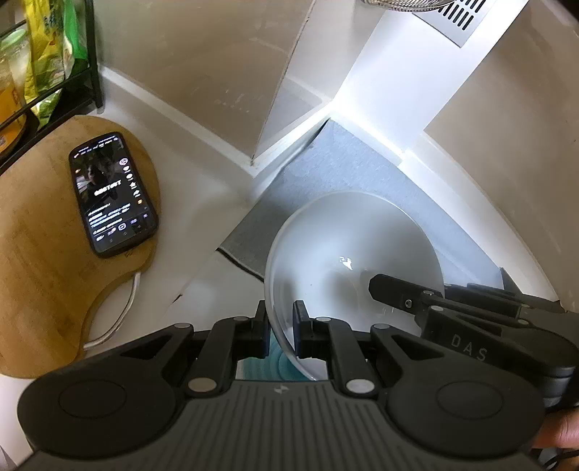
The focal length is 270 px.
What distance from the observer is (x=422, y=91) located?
0.944 feet

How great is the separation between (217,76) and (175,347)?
208mm

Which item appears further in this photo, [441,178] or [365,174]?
[441,178]

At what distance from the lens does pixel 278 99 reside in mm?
199

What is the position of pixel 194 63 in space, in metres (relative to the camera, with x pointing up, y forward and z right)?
(0.158, 0.194, -0.085)

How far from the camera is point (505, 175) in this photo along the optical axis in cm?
39.2

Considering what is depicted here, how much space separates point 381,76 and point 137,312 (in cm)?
40.1

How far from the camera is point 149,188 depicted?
0.842 feet

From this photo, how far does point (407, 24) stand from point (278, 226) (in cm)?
30.4

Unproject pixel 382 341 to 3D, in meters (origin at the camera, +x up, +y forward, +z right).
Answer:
(-0.033, 0.081, 0.031)

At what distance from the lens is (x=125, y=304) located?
0.21 metres

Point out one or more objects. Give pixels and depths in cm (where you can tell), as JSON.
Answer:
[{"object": "white bowl", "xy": [347, 253], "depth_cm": 18.6}, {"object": "grey mat", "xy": [344, 174], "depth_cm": 35.5}, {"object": "white cable", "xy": [125, 311]}, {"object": "wooden board", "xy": [39, 253]}, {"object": "whole phone", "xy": [113, 193], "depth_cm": 22.9}]

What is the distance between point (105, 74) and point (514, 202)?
0.77m

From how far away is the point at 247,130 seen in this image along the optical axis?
0.739 ft

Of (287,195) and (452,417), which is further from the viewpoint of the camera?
(287,195)

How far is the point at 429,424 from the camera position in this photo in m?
0.04

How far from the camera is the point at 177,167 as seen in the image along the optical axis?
29.0 cm

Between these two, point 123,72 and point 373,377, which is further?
point 123,72
